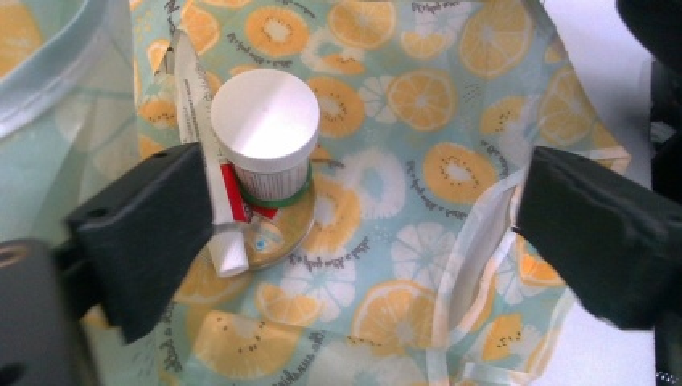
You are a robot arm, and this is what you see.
Operator: Confirm or deny: the white-capped jar is wider than 7 cm. Format: JSON
Robot: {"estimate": false}
Operator: How long is the white cap at x=225, y=245 in actual size? Measure in centimeters. Format: JSON
Robot: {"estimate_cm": 1.9}
Operator: What does the white cap at x=225, y=245 measure across? Measure in centimeters. Format: JSON
Robot: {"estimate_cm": 1.3}
Operator: What's the camera depth reading for the white-capped jar? Measure in centimeters. Format: JSON
Robot: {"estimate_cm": 13.8}
Operator: Next: overall length of the white-capped jar. Measure in centimeters. Format: JSON
Robot: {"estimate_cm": 6.0}
